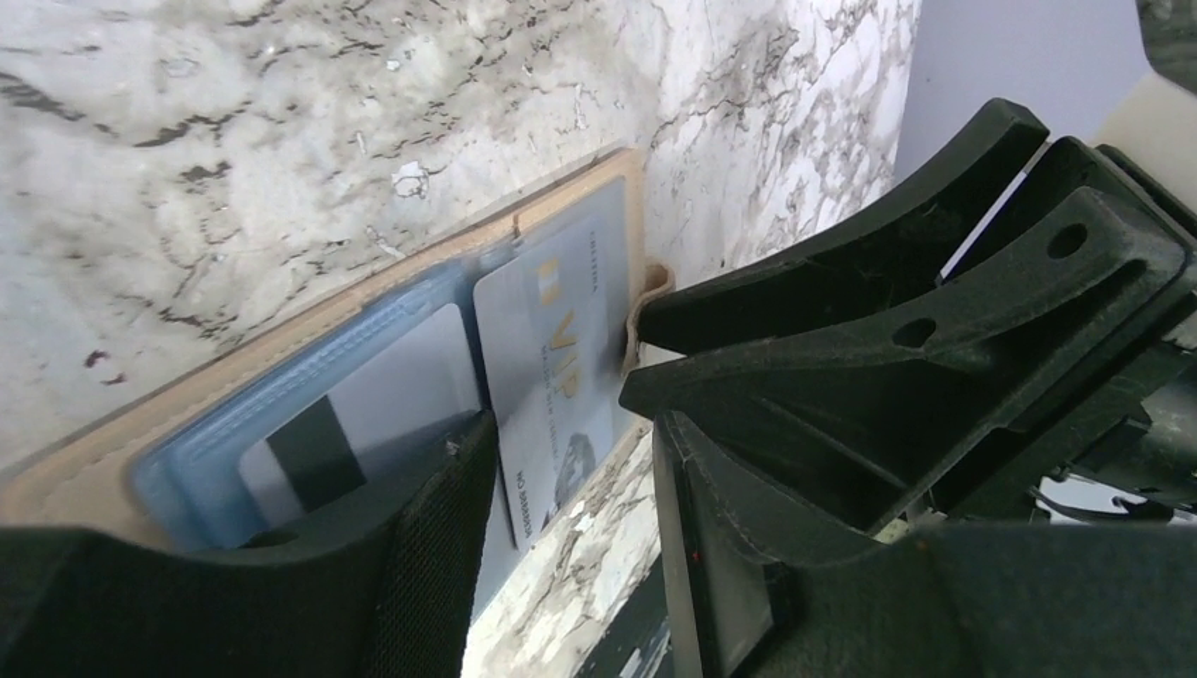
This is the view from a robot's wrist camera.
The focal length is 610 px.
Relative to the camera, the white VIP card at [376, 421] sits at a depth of 12.4 centimeters.
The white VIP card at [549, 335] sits 16.8 centimeters from the camera.
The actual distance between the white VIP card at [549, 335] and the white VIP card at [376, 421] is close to 5.7 centimeters.
